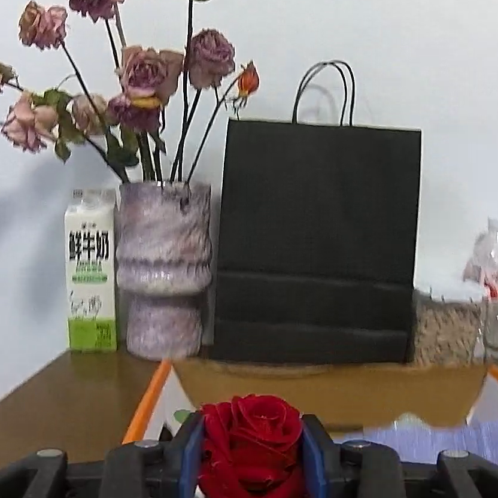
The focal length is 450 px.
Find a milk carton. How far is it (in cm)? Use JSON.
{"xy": [89, 217], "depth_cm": 58.6}
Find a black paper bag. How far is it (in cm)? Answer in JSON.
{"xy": [318, 204], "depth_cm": 54.9}
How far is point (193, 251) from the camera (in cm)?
57.7
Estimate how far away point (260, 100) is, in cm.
61.8
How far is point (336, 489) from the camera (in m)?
0.095
